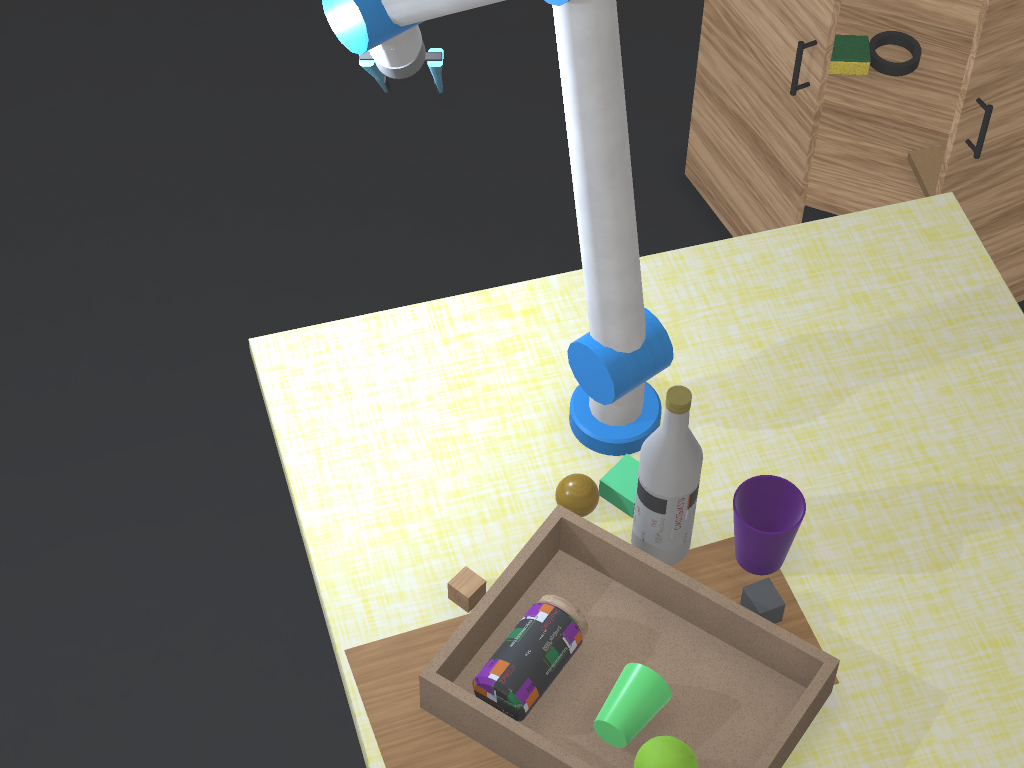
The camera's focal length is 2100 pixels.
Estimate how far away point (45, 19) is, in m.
4.406
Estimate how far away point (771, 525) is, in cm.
267.6
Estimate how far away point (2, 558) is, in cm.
355.6
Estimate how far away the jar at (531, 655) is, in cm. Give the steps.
True span ~ 15.7 cm
Edges: (493, 706), (571, 604)
Span in pixels = sqrt((571 - 493)**2 + (706 - 604)**2) = 128 px
Depth = focal length * true span / span in pixels = 2100 * 15.7 / 128 = 257.6 cm
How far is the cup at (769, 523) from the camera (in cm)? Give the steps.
True span ~ 12.5 cm
Edges: (769, 475), (769, 573)
Span in pixels = 573 - 475 = 98 px
Depth = focal length * true span / span in pixels = 2100 * 12.5 / 98 = 267.9 cm
